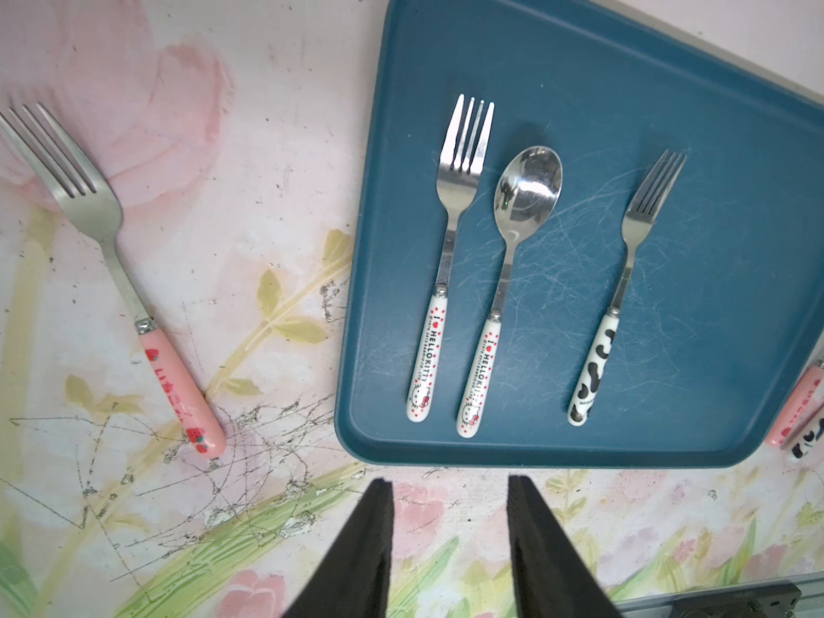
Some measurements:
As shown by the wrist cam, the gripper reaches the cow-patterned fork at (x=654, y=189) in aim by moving up.
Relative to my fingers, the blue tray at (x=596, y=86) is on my right.
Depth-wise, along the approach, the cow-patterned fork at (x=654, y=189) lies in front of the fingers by 6 inches.
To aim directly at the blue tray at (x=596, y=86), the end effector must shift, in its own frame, up.
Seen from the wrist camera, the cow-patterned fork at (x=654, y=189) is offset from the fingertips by 5 inches to the right.
